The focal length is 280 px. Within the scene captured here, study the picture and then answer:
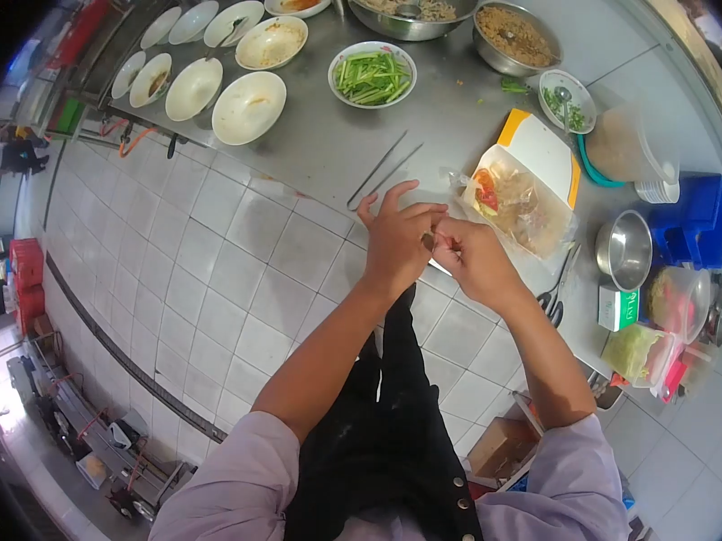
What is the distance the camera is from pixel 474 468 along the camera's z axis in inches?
52.39

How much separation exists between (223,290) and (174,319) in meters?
0.504

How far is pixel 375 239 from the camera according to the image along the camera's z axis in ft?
1.289

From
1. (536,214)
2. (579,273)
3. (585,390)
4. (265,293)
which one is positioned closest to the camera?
(585,390)

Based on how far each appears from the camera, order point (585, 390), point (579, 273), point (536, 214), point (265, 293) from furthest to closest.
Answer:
point (265, 293), point (579, 273), point (536, 214), point (585, 390)

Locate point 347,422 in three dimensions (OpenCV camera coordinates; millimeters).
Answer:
(-40, 381, 624)

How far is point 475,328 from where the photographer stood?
52.34 inches

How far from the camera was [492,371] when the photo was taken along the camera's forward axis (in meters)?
1.357

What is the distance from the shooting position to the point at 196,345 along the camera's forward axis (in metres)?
1.543

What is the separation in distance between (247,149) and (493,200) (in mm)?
482

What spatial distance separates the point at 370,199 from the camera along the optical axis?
0.408m

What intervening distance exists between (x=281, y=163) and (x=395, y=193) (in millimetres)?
243

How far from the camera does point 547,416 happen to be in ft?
0.993

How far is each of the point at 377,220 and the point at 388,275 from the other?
3.30 inches

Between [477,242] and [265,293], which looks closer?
[477,242]

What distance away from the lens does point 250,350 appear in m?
1.509

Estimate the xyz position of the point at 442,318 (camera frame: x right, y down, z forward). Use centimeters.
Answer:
(40.7, 23.9, 133.7)

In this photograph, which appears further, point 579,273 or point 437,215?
point 579,273

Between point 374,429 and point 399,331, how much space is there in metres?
0.635

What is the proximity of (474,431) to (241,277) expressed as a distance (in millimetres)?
1638

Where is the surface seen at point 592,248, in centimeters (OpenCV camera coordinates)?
(51.2, -5.6, 45.9)

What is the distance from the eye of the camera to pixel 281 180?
0.487 m
